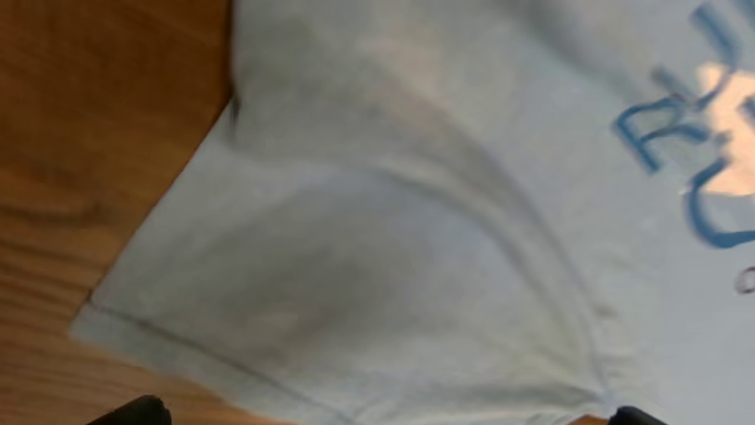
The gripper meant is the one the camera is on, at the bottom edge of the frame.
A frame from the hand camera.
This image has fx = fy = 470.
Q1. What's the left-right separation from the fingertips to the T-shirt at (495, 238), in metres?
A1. Estimate: 0.042 metres right.

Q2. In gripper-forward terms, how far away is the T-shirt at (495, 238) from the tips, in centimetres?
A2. 10.0 centimetres or so.

